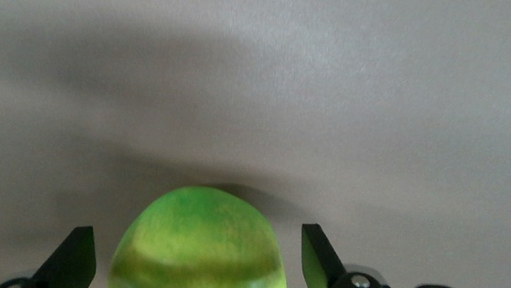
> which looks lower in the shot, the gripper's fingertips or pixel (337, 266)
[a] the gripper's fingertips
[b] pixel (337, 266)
[b]
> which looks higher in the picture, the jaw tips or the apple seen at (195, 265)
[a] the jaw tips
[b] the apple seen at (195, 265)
[a]
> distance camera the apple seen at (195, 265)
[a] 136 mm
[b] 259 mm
[a]
